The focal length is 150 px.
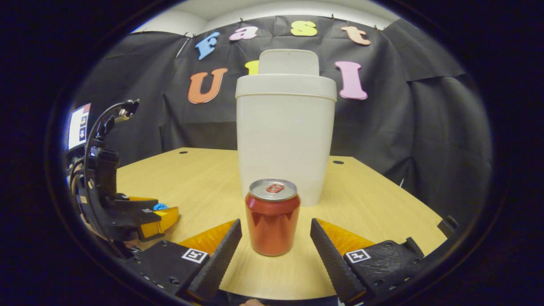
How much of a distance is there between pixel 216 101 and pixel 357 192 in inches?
36.21

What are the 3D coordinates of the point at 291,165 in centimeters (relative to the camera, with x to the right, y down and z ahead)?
(3.8, 2.7, 27.6)

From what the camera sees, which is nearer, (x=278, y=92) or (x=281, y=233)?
(x=281, y=233)

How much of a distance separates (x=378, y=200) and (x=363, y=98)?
0.620m

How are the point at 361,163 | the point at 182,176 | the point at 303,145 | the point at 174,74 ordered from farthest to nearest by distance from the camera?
the point at 174,74, the point at 361,163, the point at 182,176, the point at 303,145

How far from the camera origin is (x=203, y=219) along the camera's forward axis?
22.5 cm

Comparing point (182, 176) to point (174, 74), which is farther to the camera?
point (174, 74)

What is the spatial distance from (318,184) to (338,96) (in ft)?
2.082

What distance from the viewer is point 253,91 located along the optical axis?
0.244m

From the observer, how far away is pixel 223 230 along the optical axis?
111 mm

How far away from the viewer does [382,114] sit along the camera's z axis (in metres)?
0.628

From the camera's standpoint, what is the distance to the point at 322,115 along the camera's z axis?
243 mm

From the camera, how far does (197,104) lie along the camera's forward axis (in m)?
0.838

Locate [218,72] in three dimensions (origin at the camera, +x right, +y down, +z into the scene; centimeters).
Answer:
(-38.0, -64.3, 79.5)

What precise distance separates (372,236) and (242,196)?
308 millimetres

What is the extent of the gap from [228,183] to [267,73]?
412 millimetres

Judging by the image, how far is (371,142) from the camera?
0.689 metres

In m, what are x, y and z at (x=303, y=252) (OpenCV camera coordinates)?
(0.045, 0.167, 0.159)

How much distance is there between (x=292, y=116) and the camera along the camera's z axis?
24.9cm

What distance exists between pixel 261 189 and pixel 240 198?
0.646 ft

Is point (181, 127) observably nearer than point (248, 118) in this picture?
No

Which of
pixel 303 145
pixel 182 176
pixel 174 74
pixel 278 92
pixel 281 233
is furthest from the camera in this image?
pixel 174 74

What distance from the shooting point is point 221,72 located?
2.596 feet
